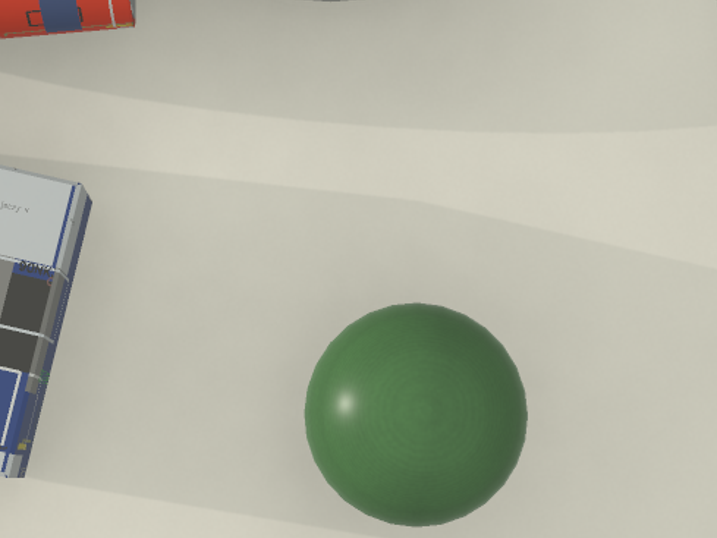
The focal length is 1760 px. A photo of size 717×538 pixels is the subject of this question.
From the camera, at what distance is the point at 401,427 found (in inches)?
11.66

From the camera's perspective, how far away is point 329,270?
1.109 feet

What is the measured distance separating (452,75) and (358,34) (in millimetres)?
20

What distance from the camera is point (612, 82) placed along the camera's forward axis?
346mm

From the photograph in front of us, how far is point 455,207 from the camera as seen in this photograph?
1.119 feet

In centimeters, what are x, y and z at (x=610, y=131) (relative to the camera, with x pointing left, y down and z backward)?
(-4.9, -2.7, -34.5)

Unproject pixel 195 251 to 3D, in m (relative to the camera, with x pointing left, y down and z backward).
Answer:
(0.031, -0.003, -0.337)

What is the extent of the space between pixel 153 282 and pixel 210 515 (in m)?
0.046

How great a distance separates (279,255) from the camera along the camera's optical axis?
1.108ft

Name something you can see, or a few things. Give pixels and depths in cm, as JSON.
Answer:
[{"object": "ball", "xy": [415, 415], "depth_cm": 29.6}]

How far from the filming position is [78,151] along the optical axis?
33.8 cm

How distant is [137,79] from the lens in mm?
340

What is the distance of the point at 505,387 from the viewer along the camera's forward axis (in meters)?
0.304
